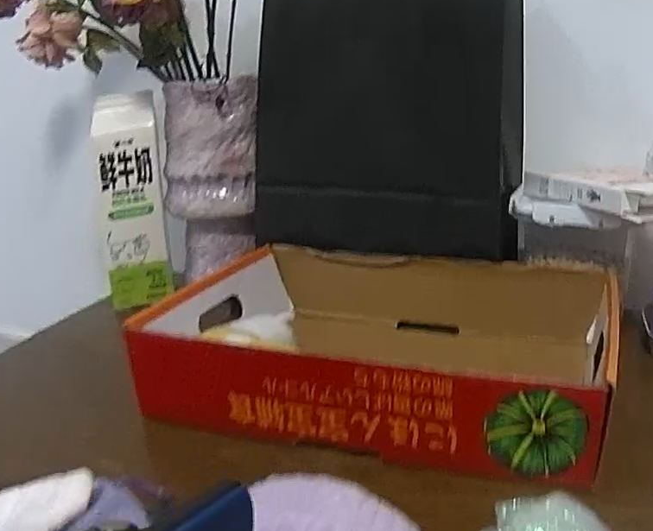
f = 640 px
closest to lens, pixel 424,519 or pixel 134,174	pixel 424,519
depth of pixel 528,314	55 centimetres
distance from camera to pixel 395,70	57 centimetres
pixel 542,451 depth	34 centimetres
